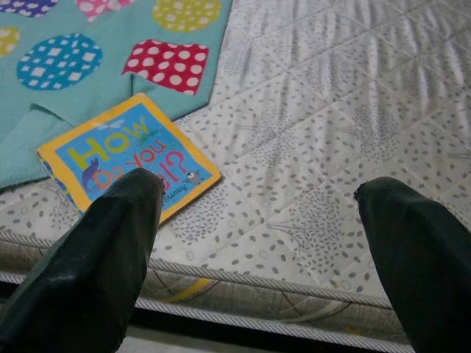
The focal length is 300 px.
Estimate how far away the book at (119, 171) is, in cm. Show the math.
True span ~ 15.9 cm
Edges: (75, 204), (177, 128)
Span in pixels = sqrt((177 - 75)**2 + (204 - 128)**2) = 127 px
Distance = focal length * true span / span in pixels = 300 * 15.9 / 127 = 37.6 cm
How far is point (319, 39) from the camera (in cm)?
53.0
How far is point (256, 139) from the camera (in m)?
0.423
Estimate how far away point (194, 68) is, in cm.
48.3
